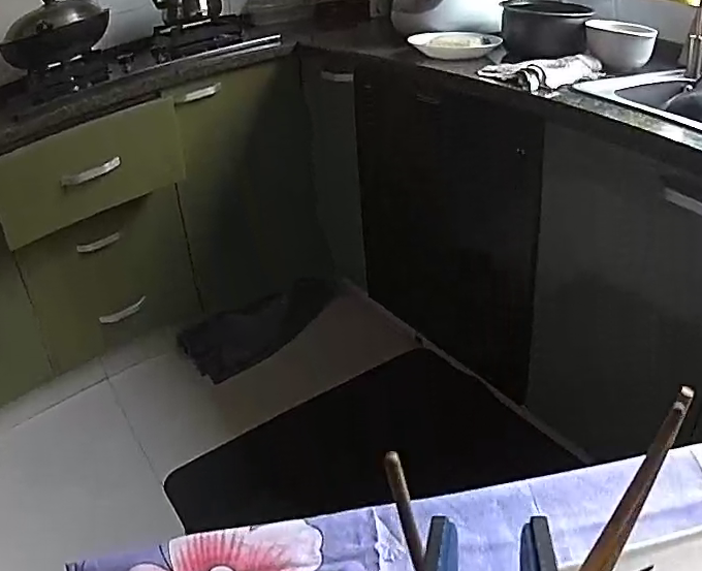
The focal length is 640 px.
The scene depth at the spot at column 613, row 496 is 0.40m.
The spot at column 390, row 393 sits 1.59m from the camera.
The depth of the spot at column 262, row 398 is 1.64m.
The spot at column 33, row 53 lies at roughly 1.46m from the camera.
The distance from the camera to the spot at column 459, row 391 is 1.56m.
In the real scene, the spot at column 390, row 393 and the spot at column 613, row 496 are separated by 1.20m, point to point.
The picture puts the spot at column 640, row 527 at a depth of 0.37m.
